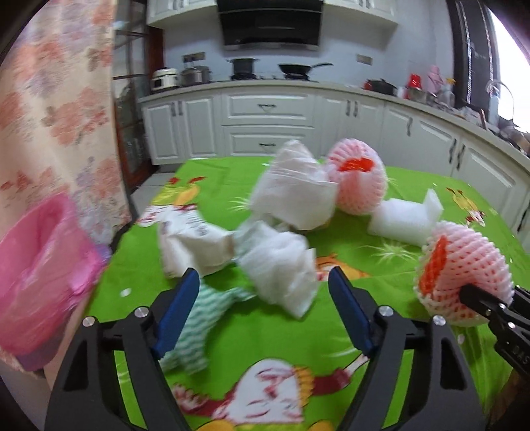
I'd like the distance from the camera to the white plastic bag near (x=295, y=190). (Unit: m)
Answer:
Around 0.176 m.
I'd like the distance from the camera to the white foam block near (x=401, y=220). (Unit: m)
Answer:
Around 0.203 m.
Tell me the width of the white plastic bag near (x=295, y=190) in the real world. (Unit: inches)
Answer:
Around 3.1 in.
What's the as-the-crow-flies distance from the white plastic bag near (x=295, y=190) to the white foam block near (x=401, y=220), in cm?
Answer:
Around 14.2 cm.
